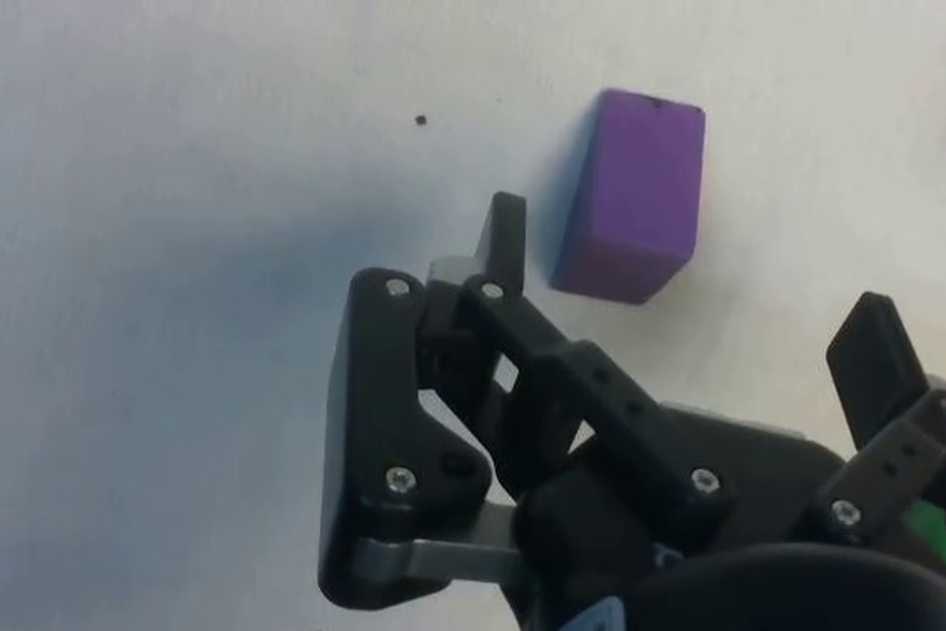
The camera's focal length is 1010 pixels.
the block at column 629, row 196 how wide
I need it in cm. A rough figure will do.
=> approx. 3 cm
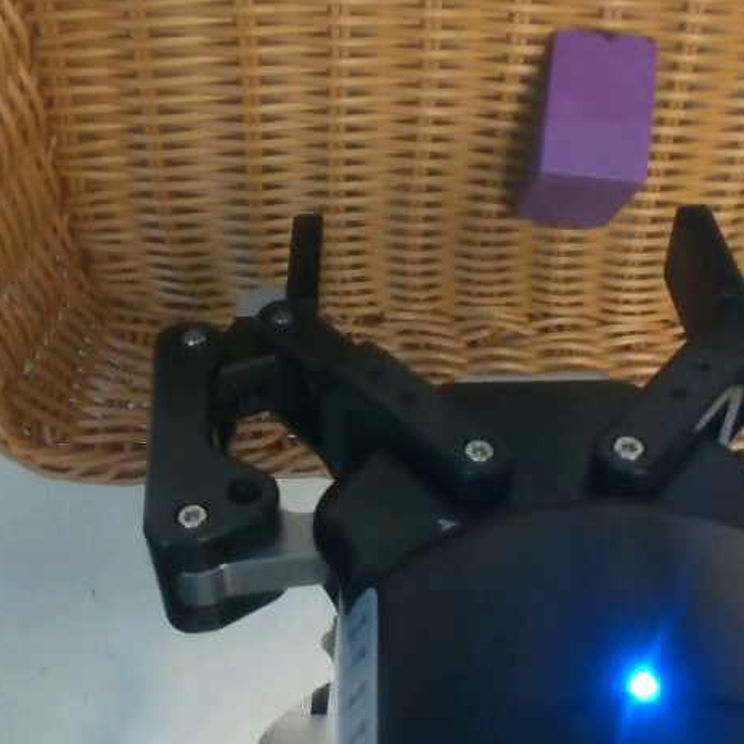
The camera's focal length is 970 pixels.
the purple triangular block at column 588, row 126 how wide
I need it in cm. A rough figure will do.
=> approx. 3 cm
